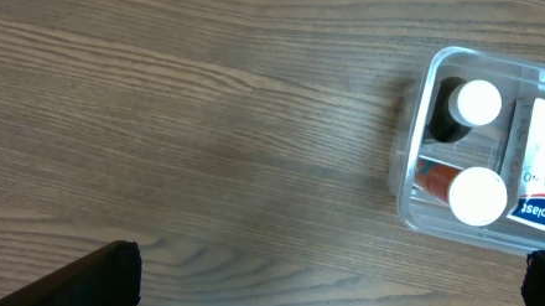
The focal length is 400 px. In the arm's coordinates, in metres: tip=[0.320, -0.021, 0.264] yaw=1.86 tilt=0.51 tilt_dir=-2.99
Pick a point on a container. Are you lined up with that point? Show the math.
Container: pixel (525, 79)
Where the gripper would land: (306, 173)
Error right in the picture: about 0.166 m
Error up in the picture: about 0.078 m
Picture right, in the arm's axes = (cos(yaw), sin(yaw)) = (cos(1.86), sin(1.86)) = (-0.285, 0.958)
Picture up, in the arm's axes = (-sin(yaw), cos(yaw)) = (-0.958, -0.285)
Move = error right * picture right + error up * picture up = 0.166 * (-0.285, 0.958) + 0.078 * (-0.958, -0.285) = (-0.122, 0.137) m
Goal = tip + move = (0.320, -0.021) + (-0.122, 0.137) = (0.198, 0.116) m
Distance to move = sqrt((-0.122)^2 + 0.137^2) = 0.183 m
Lined up (within 0.02 m)? 0.183 >= 0.02, so no
